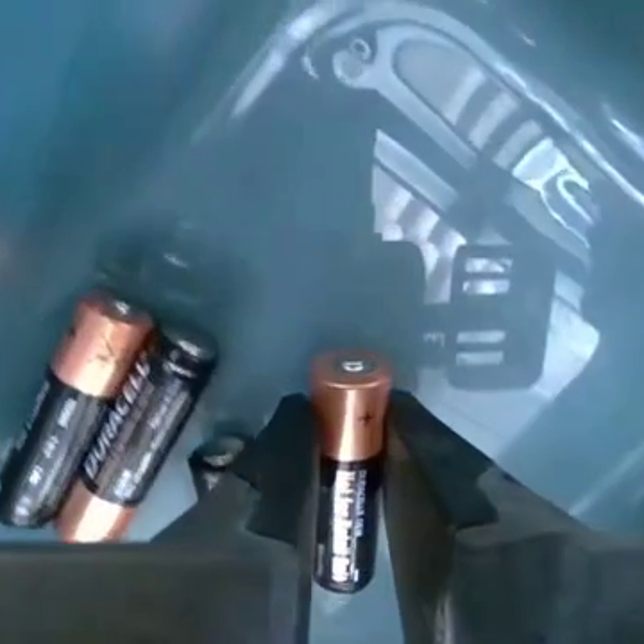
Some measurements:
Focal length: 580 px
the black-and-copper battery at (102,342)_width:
12 mm
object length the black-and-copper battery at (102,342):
48 mm
